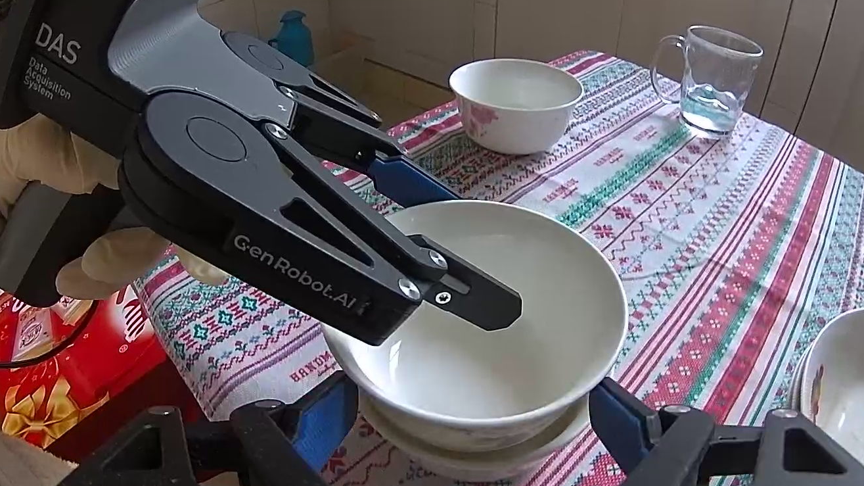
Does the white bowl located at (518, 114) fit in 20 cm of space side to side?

yep

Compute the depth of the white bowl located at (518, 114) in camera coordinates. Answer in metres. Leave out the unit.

0.349

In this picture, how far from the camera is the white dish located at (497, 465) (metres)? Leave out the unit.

0.137

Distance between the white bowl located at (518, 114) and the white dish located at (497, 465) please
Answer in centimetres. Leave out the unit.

27.4

